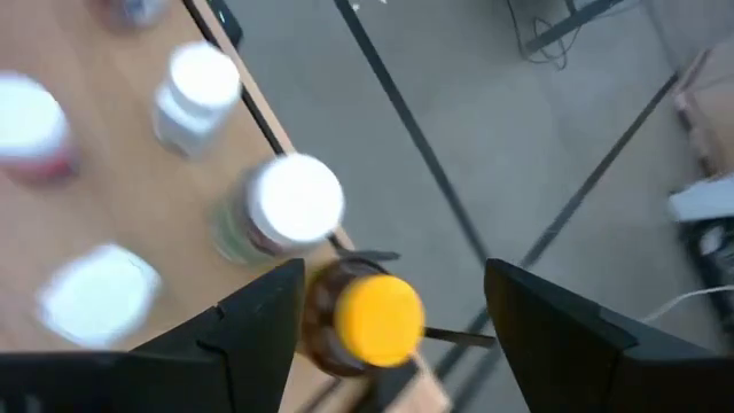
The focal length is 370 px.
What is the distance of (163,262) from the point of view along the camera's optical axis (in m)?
0.27

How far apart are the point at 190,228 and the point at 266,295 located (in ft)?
0.76

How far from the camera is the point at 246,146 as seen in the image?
31.4 cm

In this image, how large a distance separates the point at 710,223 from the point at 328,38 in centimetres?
336.8

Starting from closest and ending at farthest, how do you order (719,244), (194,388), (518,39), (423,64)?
1. (194,388)
2. (423,64)
3. (518,39)
4. (719,244)

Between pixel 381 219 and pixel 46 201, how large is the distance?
4.204ft

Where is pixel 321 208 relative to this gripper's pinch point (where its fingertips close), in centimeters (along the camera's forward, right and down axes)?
(9.9, -3.4, -1.9)

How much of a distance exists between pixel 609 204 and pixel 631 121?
0.88 metres

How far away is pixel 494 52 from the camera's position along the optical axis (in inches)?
83.53

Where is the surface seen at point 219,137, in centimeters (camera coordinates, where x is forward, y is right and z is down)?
(30.4, -11.8, -6.0)

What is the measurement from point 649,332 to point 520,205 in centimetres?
209.2

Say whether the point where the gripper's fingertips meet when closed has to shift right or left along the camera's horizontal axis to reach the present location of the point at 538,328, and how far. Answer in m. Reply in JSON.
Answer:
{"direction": "right", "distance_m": 0.027}

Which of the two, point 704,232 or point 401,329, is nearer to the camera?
point 401,329

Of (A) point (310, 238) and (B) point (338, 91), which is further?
(B) point (338, 91)

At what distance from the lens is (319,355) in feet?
0.68

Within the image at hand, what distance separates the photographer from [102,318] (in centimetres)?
17.4

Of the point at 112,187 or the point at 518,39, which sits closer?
the point at 112,187

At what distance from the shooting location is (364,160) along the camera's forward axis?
1493 millimetres

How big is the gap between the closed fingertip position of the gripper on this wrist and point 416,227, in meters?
1.49

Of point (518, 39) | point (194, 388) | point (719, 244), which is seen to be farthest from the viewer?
point (719, 244)

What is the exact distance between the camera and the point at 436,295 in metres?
1.58

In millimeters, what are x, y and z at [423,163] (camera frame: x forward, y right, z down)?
(1668, 271, -207)

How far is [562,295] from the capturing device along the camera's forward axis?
0.08 m

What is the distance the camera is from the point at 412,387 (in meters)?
0.41

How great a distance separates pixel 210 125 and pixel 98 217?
0.10m

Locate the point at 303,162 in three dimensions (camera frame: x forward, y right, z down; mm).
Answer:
(209, -34, -27)

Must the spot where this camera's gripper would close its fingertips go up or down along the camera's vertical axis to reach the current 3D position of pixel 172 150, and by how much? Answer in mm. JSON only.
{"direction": "up", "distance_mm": 63}
